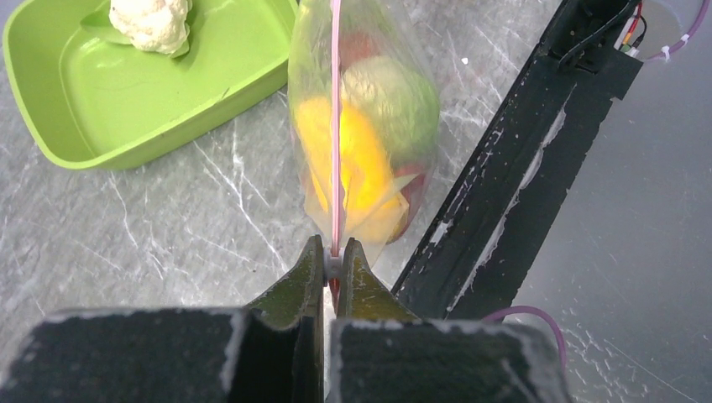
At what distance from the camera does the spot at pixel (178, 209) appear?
0.477 m
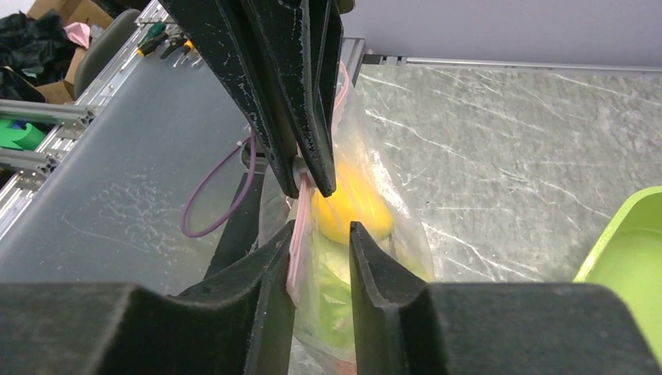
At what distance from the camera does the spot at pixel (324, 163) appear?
0.136 m
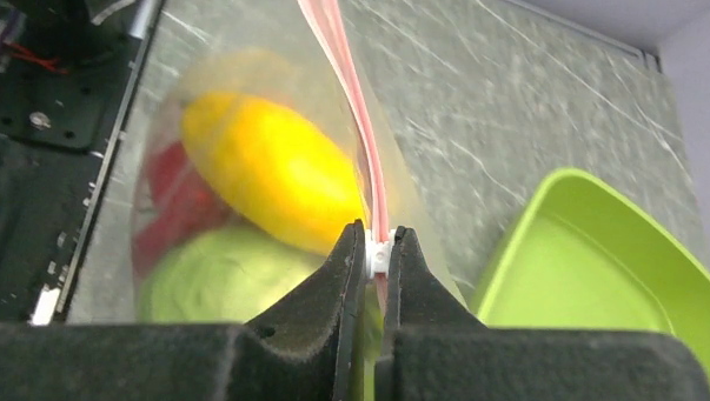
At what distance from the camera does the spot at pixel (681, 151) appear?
0.696 m
